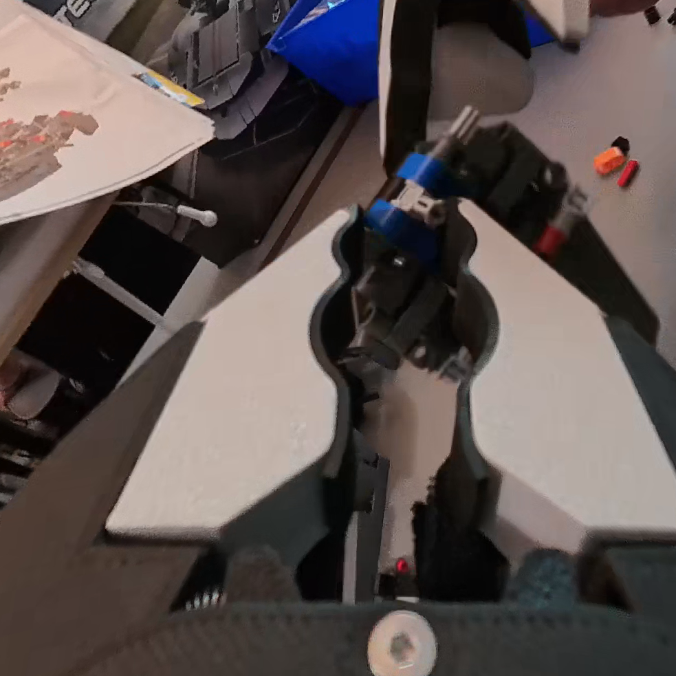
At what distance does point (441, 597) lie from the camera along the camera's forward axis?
228 millimetres

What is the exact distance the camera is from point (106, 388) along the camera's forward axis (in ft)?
4.052

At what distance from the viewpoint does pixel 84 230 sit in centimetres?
37.3

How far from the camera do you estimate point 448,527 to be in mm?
221

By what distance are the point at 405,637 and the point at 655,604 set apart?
26 mm

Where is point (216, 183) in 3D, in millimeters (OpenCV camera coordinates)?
(-113, -151, 526)

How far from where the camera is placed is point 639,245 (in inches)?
9.44

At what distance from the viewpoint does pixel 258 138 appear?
21.13 inches

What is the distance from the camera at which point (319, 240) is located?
0.115m

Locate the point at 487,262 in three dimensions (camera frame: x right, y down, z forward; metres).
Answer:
(0.029, -0.015, 0.104)

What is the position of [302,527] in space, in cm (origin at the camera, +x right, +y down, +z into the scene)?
(-0.4, 2.3, 7.6)

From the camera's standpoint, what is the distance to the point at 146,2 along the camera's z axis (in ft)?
1.544

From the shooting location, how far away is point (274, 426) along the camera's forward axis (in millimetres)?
79
